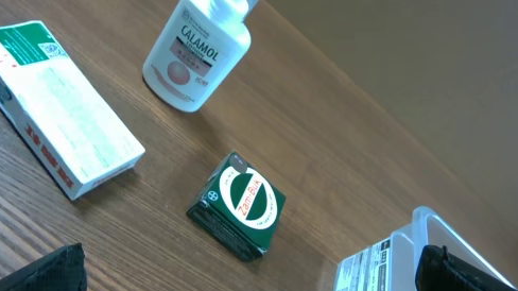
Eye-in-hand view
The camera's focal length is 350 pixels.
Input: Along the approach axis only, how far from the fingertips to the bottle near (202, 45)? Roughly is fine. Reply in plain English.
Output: The forward offset of the bottle near (202, 45) from the gripper's fingertips along the approach axis is 8 in.
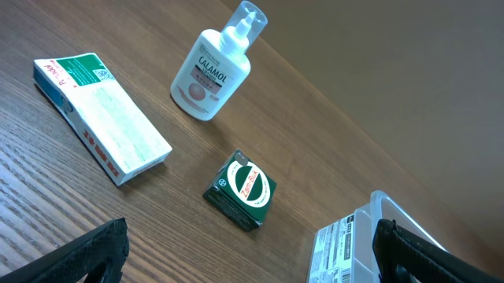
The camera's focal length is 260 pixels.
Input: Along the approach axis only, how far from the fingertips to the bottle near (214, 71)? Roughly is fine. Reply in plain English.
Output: The forward offset of the bottle near (214, 71) from the gripper's fingertips along the approach axis is 8 in.
